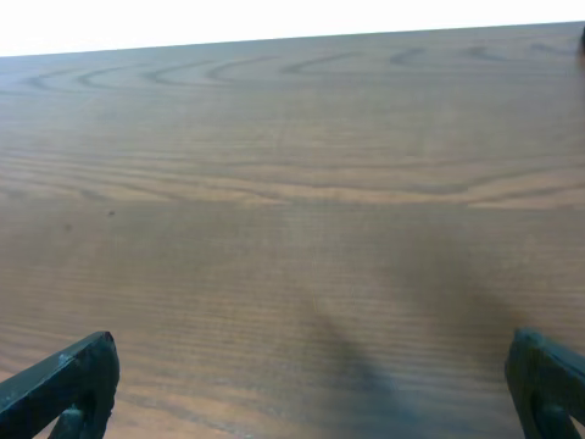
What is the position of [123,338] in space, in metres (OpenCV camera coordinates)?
(-0.111, 0.079, 0.265)

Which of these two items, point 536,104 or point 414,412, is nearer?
point 414,412

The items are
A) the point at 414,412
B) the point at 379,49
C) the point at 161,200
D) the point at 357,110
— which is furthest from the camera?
the point at 379,49

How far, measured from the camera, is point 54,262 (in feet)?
1.060

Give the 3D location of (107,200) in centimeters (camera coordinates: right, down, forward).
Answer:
(-17.0, -1.7, 37.0)

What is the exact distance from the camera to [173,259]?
307mm

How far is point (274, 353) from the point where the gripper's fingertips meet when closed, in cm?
15.5

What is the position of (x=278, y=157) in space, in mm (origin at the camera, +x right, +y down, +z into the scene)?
(-13, -59, 378)

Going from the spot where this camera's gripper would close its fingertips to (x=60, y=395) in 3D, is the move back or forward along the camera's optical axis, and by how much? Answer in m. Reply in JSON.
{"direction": "back", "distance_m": 0.018}

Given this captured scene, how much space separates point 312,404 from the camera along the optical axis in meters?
0.217

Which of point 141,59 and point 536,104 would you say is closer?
point 536,104

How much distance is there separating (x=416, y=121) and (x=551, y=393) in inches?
13.61

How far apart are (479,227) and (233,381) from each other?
201 mm

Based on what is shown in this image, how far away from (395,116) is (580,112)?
172mm

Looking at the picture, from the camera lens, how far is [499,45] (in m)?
0.474

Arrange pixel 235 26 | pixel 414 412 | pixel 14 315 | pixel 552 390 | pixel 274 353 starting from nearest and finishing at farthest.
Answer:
pixel 552 390
pixel 414 412
pixel 274 353
pixel 14 315
pixel 235 26

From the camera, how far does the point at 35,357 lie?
26.4 centimetres

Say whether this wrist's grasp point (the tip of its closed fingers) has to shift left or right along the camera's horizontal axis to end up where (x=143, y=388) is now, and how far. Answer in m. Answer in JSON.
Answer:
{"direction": "left", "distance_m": 0.092}

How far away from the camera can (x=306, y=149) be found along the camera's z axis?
0.381 metres

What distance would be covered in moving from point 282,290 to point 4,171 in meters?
0.354

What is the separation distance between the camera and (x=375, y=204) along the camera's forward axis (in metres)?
0.316

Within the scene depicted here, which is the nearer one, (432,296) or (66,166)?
(432,296)

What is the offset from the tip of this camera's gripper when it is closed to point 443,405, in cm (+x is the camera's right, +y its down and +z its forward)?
(7.7, 6.5, 11.1)

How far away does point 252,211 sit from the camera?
0.331 meters

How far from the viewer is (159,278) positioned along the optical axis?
296mm

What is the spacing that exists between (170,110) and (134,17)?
0.245m

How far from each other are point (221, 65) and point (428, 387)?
18.90 inches
